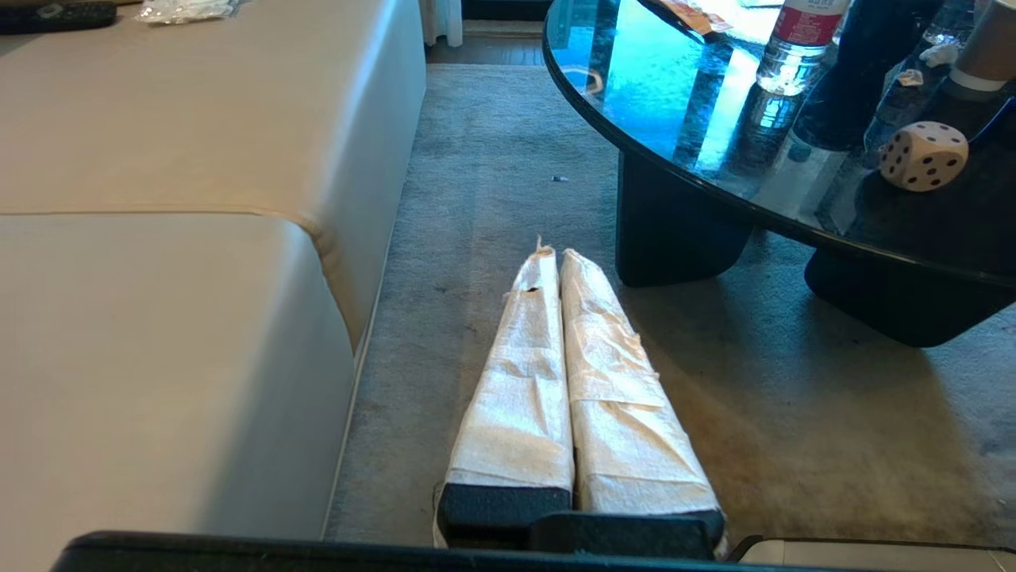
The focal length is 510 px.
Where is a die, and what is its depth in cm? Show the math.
Position in the image: (922, 160)
Endpoints: (924, 121), (924, 191)
Apparent size = 191 - 121 = 70 px
Actual size ≈ 6.7 cm
Depth = focal length × actual size / apparent size = 510 × 6.7 / 70 = 48.8 cm
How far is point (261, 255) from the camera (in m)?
0.459
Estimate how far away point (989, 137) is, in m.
0.586
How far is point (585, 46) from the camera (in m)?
0.723
